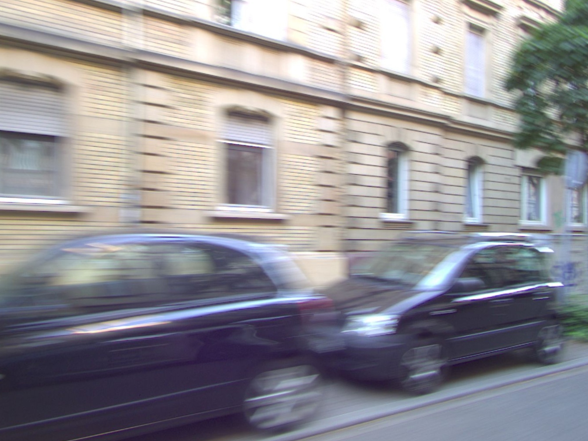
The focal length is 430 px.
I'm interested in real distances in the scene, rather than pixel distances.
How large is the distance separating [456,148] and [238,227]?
23.6 feet

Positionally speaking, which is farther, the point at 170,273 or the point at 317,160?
the point at 317,160

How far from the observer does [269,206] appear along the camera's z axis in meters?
8.99

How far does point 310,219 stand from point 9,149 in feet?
19.2

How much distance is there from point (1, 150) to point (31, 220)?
50.3 inches

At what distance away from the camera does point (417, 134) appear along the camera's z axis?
11.3m

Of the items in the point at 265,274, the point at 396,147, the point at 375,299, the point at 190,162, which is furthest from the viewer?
the point at 396,147

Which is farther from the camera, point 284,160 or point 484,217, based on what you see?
point 484,217

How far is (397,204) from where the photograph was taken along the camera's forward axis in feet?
37.6

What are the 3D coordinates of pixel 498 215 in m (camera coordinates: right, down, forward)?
(6.06, -0.12, 13.58)

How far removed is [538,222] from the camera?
602 inches

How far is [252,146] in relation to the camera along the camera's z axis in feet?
29.5

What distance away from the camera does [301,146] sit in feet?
30.5

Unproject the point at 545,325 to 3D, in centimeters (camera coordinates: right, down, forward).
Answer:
(312, 126, 570)

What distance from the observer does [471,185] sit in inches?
532

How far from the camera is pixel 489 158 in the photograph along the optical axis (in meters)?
13.5

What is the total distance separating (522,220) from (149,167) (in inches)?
487

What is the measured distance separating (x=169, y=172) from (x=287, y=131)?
2776 millimetres

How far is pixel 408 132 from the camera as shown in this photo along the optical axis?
1119 cm

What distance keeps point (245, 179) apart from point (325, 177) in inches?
70.7

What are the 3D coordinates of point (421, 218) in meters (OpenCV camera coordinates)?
(3.25, -0.03, 11.45)

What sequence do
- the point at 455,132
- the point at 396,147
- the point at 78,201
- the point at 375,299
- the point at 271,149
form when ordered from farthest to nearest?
1. the point at 455,132
2. the point at 396,147
3. the point at 271,149
4. the point at 78,201
5. the point at 375,299

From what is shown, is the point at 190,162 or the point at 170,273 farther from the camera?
the point at 190,162
